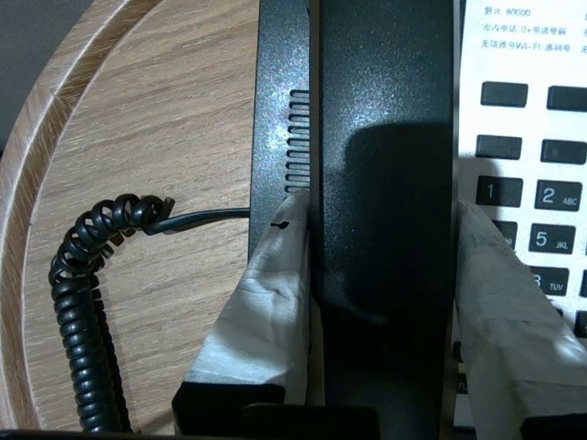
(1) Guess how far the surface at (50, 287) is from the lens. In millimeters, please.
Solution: 204 mm.
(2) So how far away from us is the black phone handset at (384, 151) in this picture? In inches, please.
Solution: 4.4 in.
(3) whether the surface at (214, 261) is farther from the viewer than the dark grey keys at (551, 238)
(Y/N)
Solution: Y.
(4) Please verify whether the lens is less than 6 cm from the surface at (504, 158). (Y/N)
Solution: N.
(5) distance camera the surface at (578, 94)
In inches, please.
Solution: 5.1 in.
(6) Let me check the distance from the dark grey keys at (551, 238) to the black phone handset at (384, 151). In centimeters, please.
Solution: 7.3 cm.
